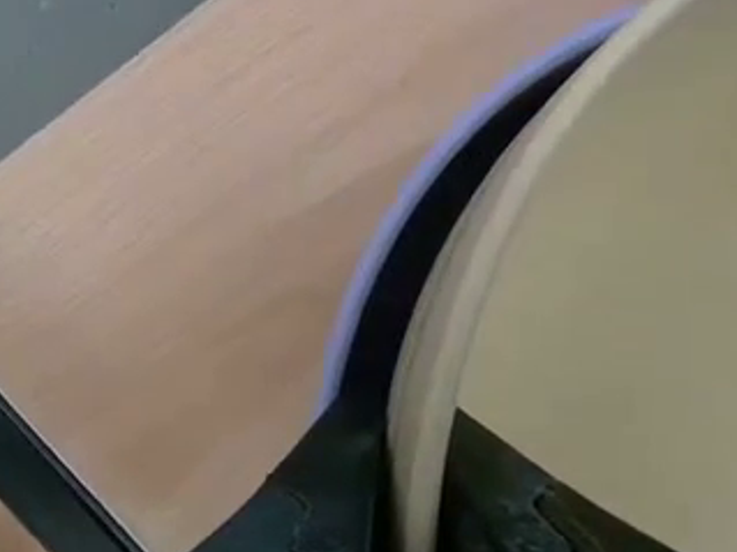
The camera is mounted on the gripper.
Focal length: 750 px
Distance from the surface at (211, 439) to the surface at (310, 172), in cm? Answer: About 6.5 cm apart.
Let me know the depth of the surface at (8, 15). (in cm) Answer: It's roughly 108.9 cm from the lens.
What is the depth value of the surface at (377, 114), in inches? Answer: 6.8 in from the camera.
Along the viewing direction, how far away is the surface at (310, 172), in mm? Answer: Its depth is about 171 mm.
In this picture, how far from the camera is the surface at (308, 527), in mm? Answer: About 64 mm.
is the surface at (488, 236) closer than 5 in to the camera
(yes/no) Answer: Yes.
